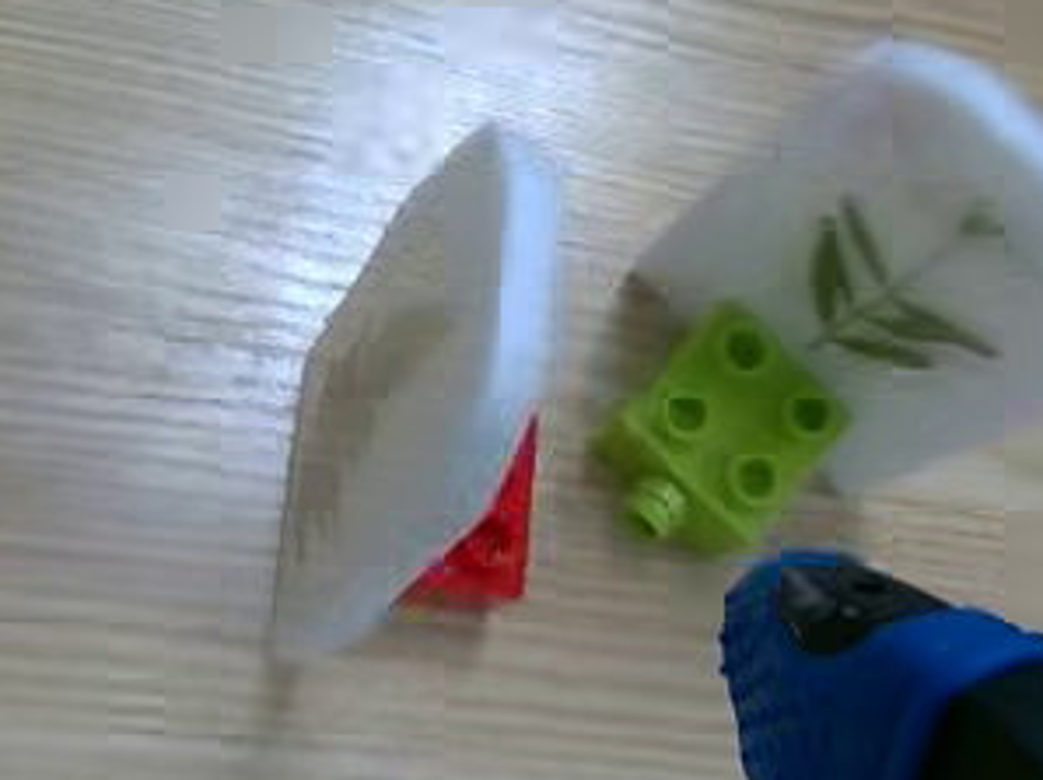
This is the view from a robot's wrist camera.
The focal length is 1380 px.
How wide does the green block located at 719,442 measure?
1.6 in
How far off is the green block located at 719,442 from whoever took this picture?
9.6 in
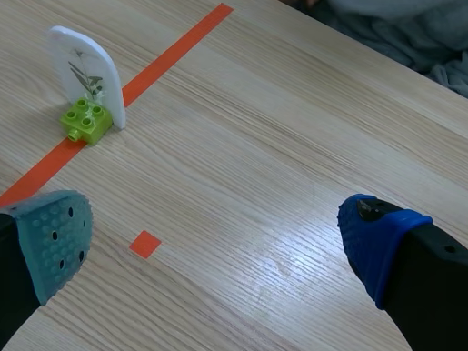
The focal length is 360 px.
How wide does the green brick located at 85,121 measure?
1.7 in
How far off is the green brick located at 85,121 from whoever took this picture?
12.9 in
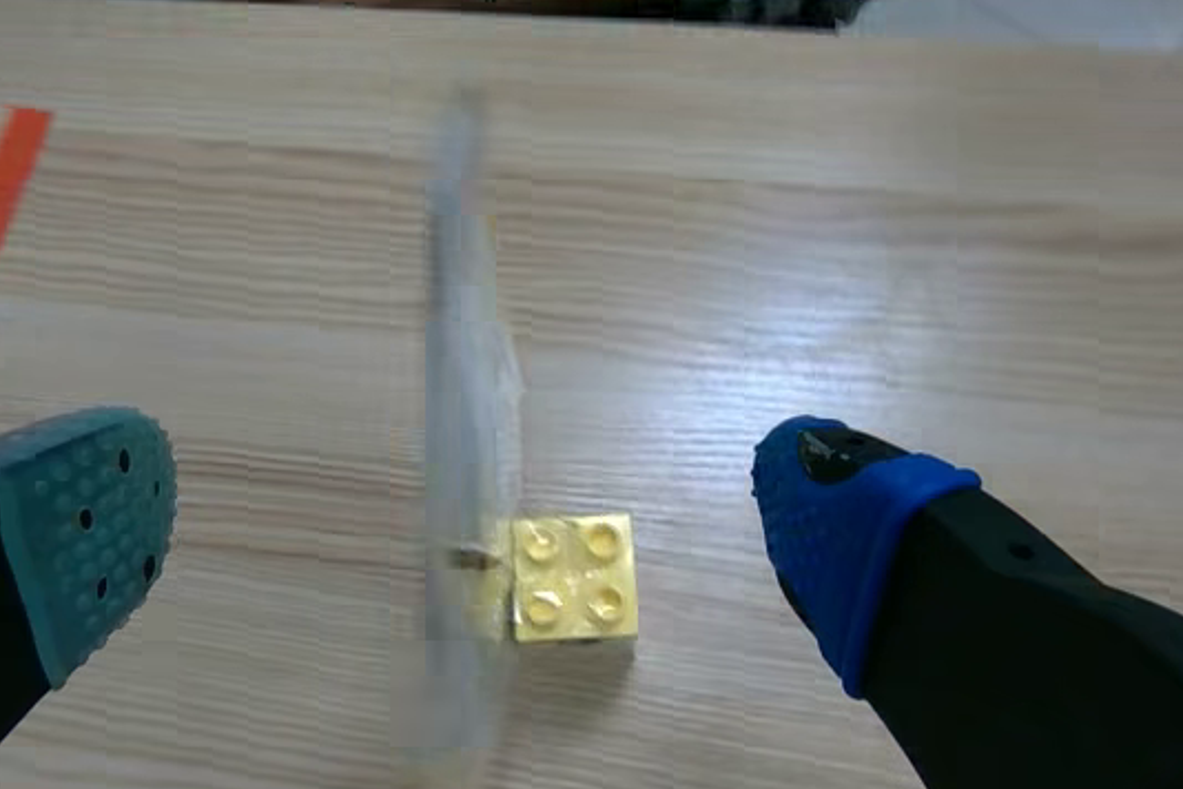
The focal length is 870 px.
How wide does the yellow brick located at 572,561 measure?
1.3 in
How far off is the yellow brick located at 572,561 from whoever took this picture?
9.7 in
